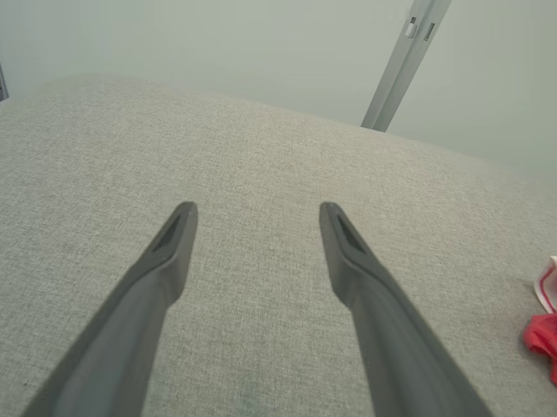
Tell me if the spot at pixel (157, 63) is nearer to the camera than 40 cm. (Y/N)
N
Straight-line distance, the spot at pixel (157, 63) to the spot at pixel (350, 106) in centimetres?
47.9 cm
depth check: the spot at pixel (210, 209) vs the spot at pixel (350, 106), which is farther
the spot at pixel (350, 106)
